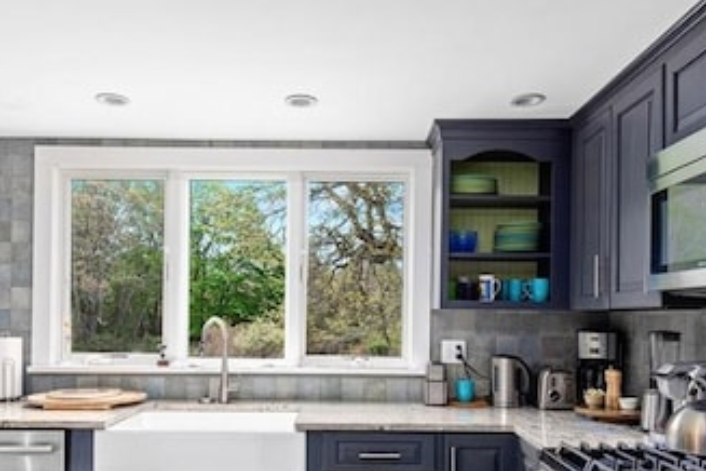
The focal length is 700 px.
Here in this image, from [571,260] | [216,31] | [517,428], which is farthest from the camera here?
[571,260]

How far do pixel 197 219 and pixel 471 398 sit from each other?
170cm

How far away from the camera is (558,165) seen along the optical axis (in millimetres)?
3360

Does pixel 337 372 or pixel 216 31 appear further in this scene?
pixel 337 372

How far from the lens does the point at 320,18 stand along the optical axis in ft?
7.27

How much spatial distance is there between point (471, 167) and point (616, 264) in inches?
42.7

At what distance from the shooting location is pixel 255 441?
9.14 ft

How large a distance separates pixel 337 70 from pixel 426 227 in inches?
47.8

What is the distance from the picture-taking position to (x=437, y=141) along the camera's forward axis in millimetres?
3441

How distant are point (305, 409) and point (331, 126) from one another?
1.35 m

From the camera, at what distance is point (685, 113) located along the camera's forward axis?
2.23 m

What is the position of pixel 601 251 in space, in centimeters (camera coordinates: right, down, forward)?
(102, 7, 291)

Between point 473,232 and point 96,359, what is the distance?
206cm

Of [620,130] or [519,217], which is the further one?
[519,217]

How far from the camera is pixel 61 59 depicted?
2.57 m

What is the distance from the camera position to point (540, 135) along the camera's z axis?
11.1 ft

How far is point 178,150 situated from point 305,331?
115cm

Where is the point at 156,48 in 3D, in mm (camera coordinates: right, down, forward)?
(-676, -632, 2460)

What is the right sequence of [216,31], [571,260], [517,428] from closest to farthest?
[216,31] < [517,428] < [571,260]

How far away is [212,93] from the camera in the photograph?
293 cm

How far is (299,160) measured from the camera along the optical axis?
368 cm

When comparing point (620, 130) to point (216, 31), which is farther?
point (620, 130)

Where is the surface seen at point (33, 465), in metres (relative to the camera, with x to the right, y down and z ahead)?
(-1.31, 0.94, 2.76)
